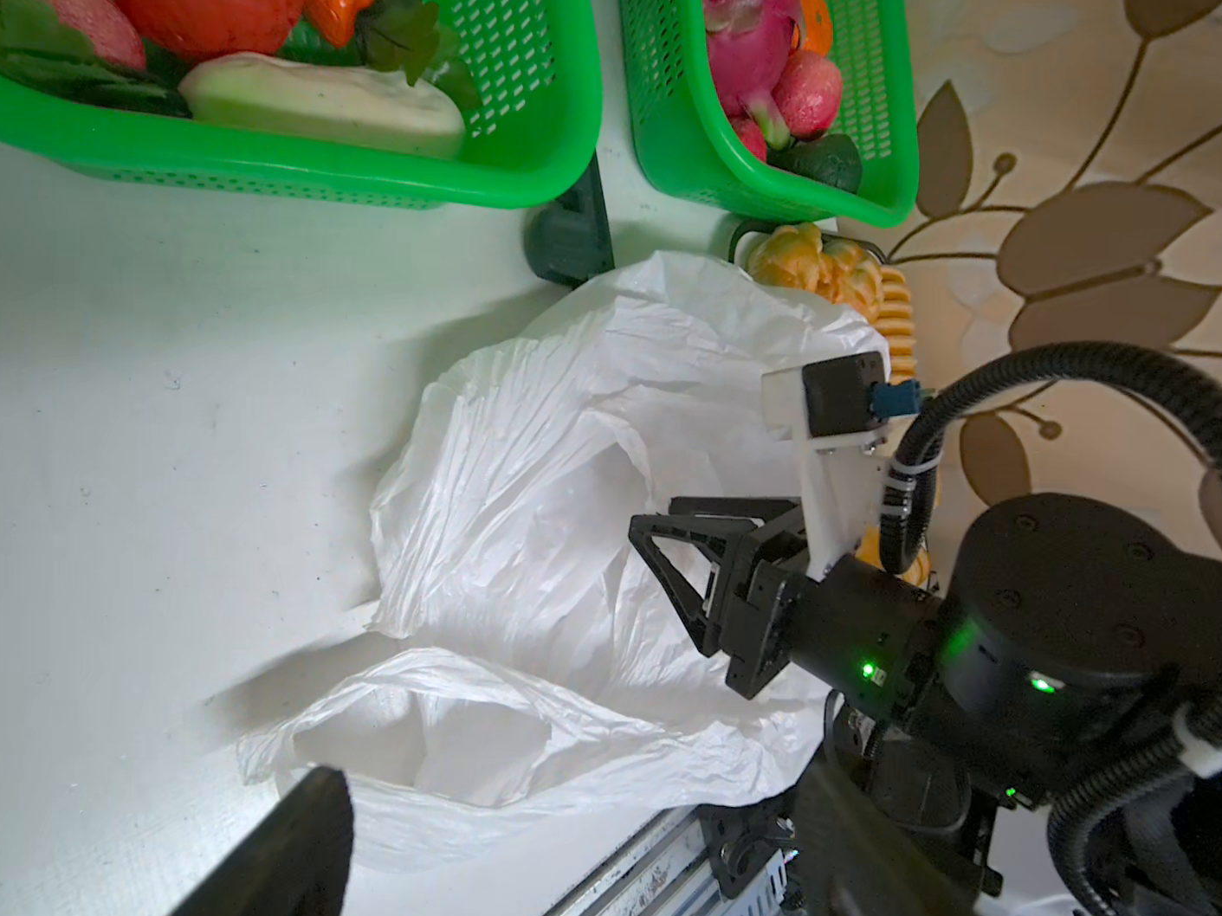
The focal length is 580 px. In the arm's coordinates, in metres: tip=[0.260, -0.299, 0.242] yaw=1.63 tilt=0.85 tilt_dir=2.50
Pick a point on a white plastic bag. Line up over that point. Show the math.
White plastic bag: pixel (558, 493)
Where the gripper would land: (285, 646)
Gap right in the image: about 0.145 m
Gap up in the image: about 0.077 m
Image right, in the arm's axes = (cos(yaw), sin(yaw)) = (cos(1.63), sin(1.63)) = (-0.059, 0.998)
Image up, in the arm's axes = (-sin(yaw), cos(yaw)) = (-0.998, -0.059)
Move = gap right * image right + gap up * image up = 0.145 * (-0.059, 0.998) + 0.077 * (-0.998, -0.059) = (-0.085, 0.140) m
Target = tip + move = (0.260, -0.299) + (-0.085, 0.140) = (0.175, -0.159) m
Length of the move = sqrt((-0.085)^2 + 0.140^2) = 0.164 m
Lined up already (within 0.02 m)? 0.164 >= 0.02, so no
